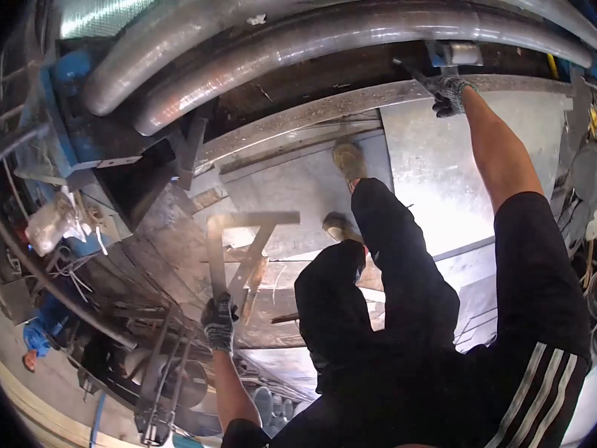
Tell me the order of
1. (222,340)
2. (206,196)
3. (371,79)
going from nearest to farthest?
(222,340) < (371,79) < (206,196)

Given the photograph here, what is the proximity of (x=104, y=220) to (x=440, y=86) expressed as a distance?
1.00 m

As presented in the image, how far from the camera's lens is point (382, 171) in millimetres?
843

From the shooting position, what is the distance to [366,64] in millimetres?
668

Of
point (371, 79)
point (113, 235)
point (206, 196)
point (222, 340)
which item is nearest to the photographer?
point (222, 340)

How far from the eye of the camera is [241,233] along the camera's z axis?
1.23 meters

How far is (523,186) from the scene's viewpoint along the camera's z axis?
6.74 inches

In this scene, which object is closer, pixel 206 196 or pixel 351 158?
pixel 351 158

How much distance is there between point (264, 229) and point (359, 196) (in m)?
0.31

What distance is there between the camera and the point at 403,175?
0.85 m

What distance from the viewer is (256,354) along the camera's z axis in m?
2.23

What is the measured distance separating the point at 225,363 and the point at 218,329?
84 millimetres

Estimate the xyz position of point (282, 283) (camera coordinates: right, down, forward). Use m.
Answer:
(-0.102, 0.368, 1.389)

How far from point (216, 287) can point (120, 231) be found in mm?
379

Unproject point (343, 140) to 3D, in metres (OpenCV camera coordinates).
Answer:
(0.165, -0.313, 0.808)

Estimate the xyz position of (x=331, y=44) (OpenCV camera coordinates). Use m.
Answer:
(0.071, -0.419, 0.408)

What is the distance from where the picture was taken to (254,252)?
62.0 cm

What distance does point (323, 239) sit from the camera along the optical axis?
109.1 cm

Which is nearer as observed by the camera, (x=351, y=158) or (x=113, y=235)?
(x=113, y=235)

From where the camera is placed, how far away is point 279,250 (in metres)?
1.19

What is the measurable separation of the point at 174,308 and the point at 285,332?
3.252 feet

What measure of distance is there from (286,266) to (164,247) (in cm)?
78.6

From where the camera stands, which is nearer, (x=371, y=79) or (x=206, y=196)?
(x=371, y=79)
